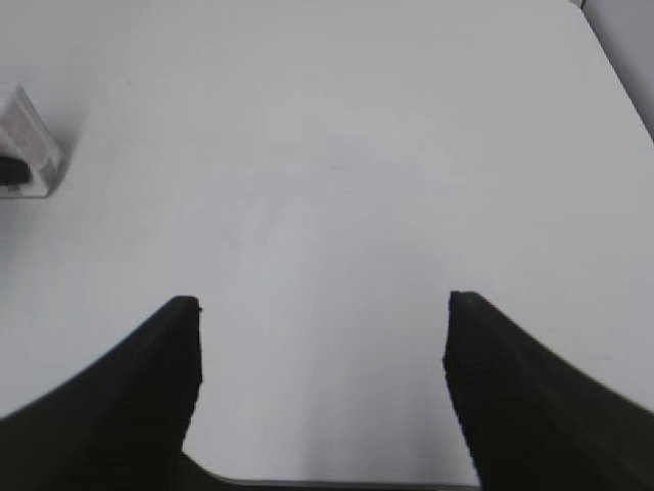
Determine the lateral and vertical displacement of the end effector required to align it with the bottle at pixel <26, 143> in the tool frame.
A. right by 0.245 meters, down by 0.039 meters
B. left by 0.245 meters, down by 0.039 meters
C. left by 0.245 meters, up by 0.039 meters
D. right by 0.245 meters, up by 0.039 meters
B. left by 0.245 meters, down by 0.039 meters
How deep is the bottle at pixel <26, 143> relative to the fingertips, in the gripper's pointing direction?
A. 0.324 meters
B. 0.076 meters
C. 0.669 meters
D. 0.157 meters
A. 0.324 meters
